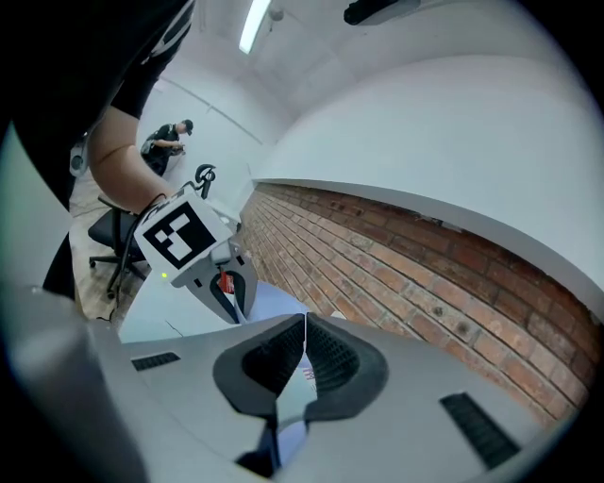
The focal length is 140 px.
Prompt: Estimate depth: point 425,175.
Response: 35.2 cm

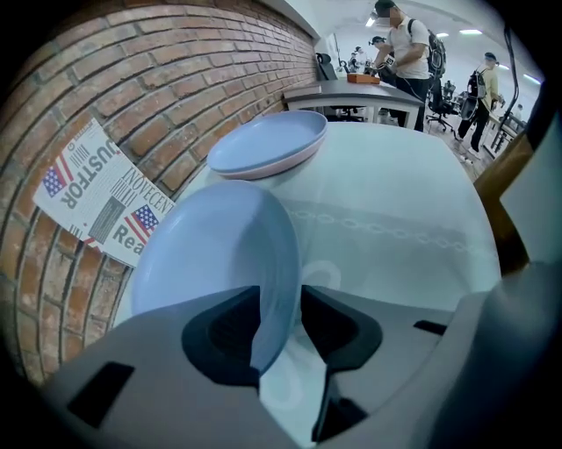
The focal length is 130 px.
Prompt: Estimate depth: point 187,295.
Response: 15.3 cm

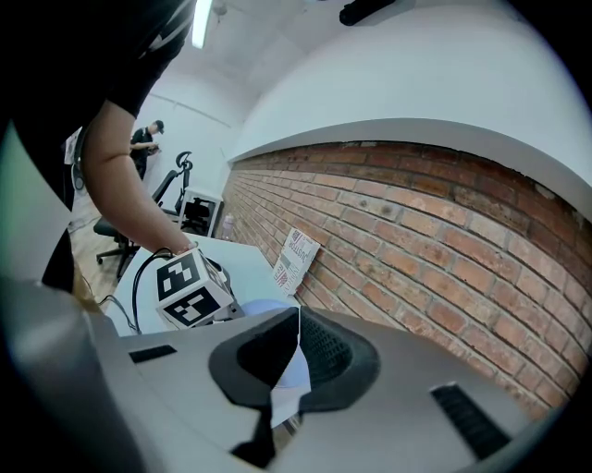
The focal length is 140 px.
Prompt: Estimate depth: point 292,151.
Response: 95.0 cm

